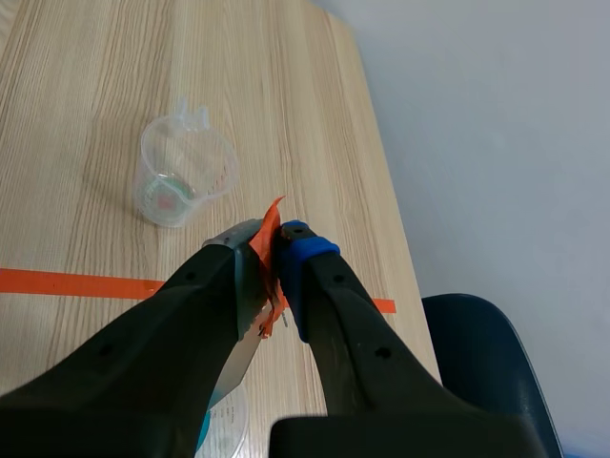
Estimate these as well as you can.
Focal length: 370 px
Q1. Which is nearer in depth, pixel <446, 306> or pixel <410, 218>?
A1. I'd say pixel <446, 306>.

Q2. depth of pixel <183, 24>
Report lengths in cm.
A2. Roughly 55.2cm.

Q3. Depth reading at pixel <505, 96>? Report lengths in cm.
A3. The camera is 81.3cm from pixel <505, 96>.

